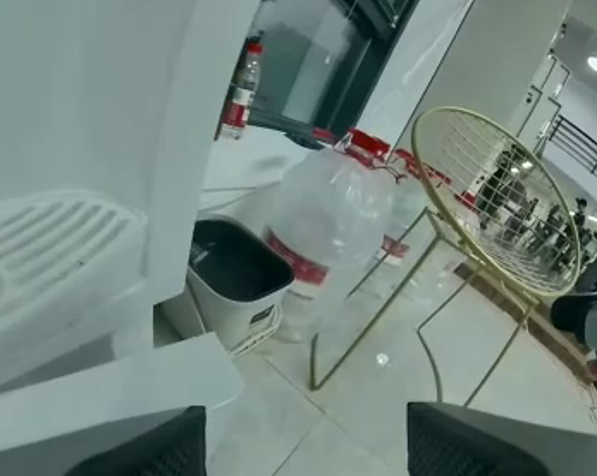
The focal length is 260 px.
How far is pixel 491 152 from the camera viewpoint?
1.033 meters

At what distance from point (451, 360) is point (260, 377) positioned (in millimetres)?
772

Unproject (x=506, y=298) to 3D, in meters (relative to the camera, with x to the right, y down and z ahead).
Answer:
(1.574, 0.401, 1.609)

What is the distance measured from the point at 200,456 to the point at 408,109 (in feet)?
4.883

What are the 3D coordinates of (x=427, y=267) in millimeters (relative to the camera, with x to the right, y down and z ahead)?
(576, 119, 1085)

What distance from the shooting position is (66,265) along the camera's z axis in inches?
2.71

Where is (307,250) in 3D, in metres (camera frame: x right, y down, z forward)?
(0.018, 0.025, 0.549)

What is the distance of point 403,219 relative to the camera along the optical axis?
2.850 ft

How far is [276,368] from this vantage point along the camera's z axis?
0.569m

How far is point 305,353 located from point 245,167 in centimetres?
49.7

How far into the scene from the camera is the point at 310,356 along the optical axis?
25.18 inches

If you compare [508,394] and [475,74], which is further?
[475,74]

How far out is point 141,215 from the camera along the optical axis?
101 millimetres

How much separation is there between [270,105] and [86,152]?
1232mm

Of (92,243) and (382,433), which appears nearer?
(92,243)

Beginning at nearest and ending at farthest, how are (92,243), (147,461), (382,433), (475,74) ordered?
1. (147,461)
2. (92,243)
3. (382,433)
4. (475,74)

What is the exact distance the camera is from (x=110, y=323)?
0.345 feet

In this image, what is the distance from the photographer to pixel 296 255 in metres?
0.558

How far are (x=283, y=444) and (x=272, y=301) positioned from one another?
0.292 metres

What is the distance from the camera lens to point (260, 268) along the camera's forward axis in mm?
584

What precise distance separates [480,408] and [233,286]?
3.038 ft

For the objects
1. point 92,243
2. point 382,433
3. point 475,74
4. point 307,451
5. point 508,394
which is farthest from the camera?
point 475,74

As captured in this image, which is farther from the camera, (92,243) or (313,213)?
(313,213)
